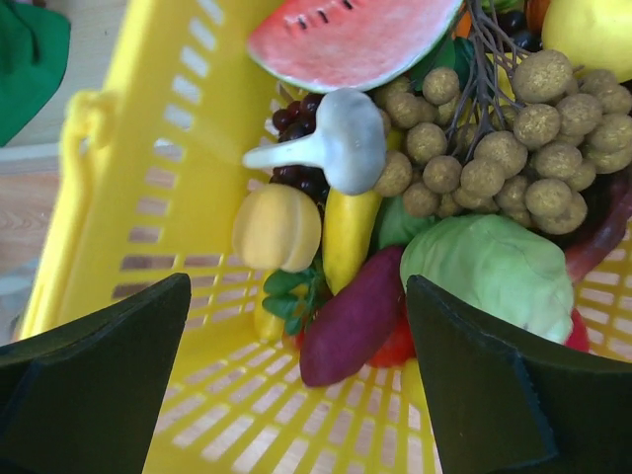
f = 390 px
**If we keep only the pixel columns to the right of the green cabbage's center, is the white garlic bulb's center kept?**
No.

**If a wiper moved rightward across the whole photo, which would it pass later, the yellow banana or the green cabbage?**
The green cabbage.

